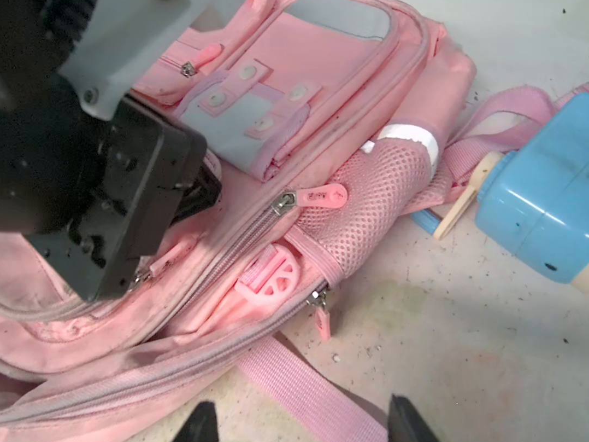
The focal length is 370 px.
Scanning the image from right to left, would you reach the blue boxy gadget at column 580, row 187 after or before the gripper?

before

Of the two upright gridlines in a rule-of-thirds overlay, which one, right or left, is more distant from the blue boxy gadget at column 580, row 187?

left

